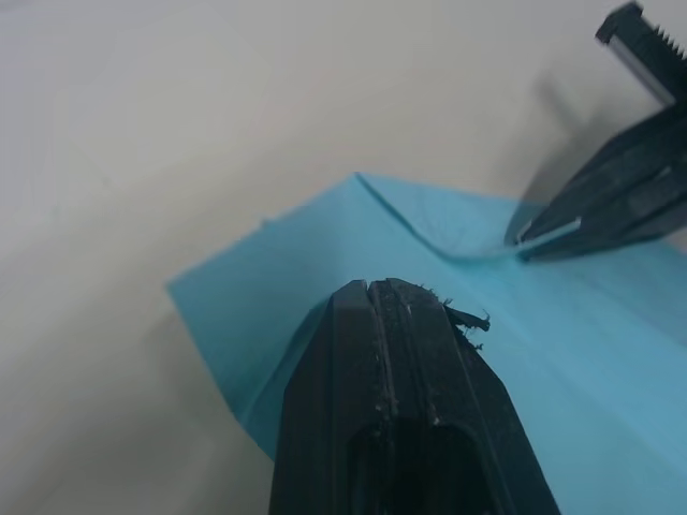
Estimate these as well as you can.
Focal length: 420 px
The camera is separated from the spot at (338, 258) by 4.3 in.
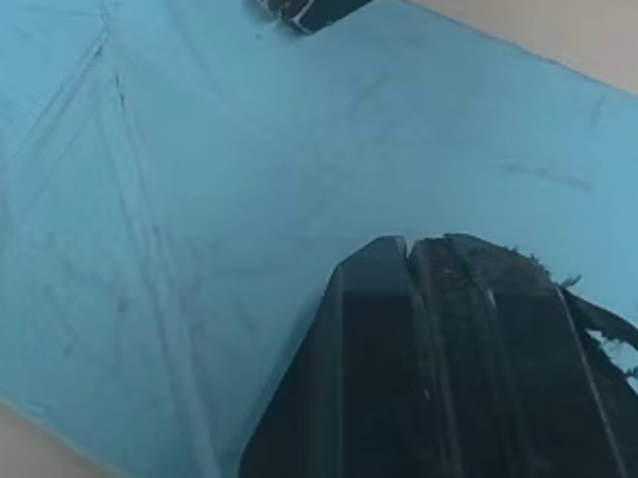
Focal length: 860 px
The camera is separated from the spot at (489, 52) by 4.3 in.
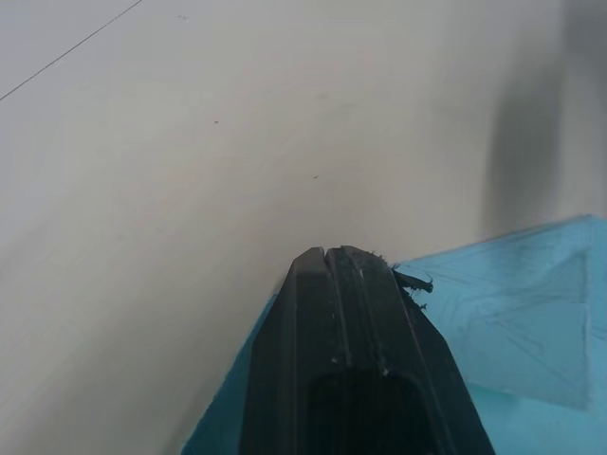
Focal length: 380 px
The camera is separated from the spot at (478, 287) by 3.8 in.
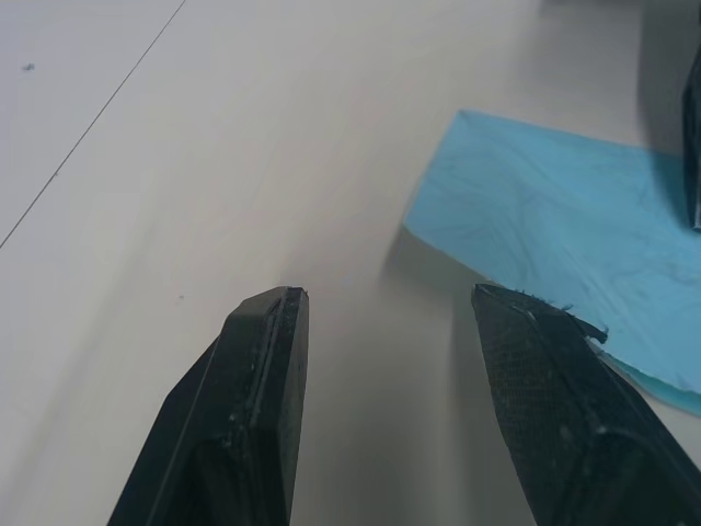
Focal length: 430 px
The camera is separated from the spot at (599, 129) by 4.9 in.
